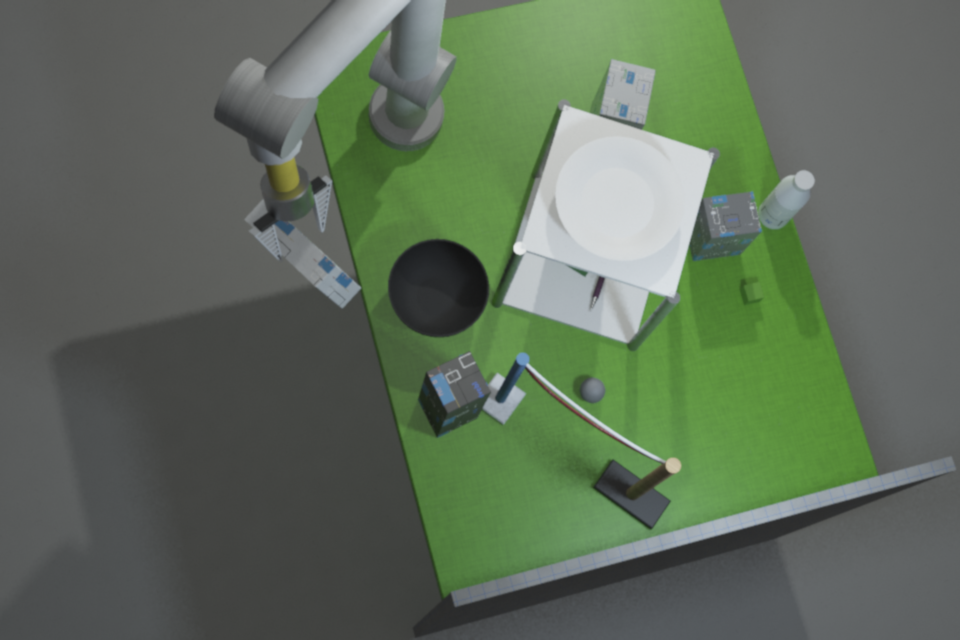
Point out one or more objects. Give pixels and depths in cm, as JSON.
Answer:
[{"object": "cube", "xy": [751, 293], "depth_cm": 232.7}, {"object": "bottle", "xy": [786, 200], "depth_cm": 227.6}]

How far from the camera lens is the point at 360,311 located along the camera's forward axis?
2925 mm

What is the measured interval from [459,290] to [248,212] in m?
0.796

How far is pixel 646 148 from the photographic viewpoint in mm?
2071

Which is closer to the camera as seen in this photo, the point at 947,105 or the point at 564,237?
the point at 564,237

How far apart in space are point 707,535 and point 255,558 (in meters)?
1.075

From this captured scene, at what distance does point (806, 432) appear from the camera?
230.7cm

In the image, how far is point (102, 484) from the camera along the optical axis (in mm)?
2790

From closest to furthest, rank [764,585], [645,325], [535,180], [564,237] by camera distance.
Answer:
[564,237], [645,325], [535,180], [764,585]

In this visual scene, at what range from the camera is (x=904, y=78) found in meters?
3.175

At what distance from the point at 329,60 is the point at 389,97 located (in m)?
0.434

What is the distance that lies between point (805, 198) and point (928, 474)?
1.534ft

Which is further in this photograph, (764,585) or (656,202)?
(764,585)

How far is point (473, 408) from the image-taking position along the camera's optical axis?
213.7 centimetres

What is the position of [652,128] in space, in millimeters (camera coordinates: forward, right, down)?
(2409, 278, -309)

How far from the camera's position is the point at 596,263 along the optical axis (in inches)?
80.45

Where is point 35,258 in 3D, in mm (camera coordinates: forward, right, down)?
(2886, -859, -119)

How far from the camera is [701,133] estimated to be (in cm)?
241.6
